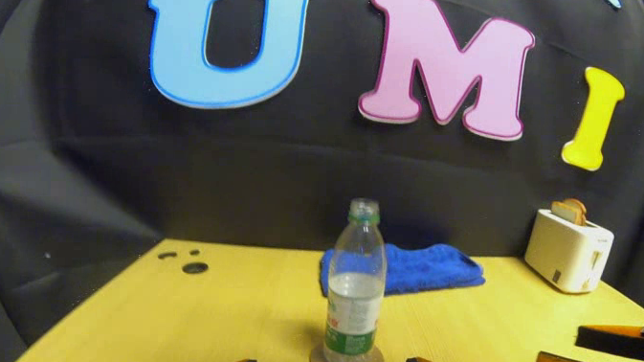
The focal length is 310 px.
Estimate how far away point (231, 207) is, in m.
0.284
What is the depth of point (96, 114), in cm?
22.1
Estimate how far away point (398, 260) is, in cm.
28.5
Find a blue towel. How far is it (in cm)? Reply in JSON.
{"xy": [434, 268], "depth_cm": 26.4}
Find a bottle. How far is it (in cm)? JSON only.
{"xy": [358, 260], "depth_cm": 13.9}
